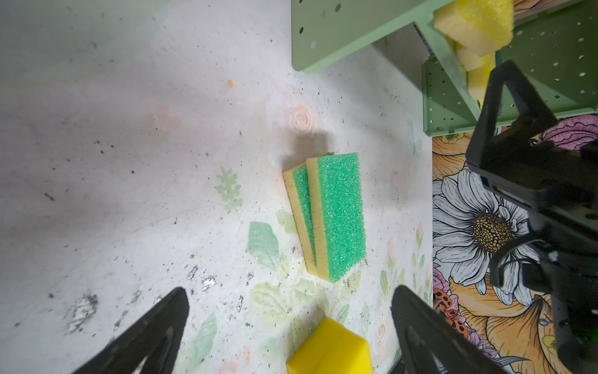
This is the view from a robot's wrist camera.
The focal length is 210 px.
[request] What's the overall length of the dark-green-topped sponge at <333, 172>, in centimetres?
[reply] around 11.5 centimetres
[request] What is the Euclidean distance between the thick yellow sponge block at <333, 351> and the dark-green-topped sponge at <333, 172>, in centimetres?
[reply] Roughly 17.4 centimetres.
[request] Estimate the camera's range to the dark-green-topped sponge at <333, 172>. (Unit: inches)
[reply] About 8.2 inches.
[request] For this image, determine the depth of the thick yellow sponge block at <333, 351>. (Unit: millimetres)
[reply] 218 millimetres, roughly.
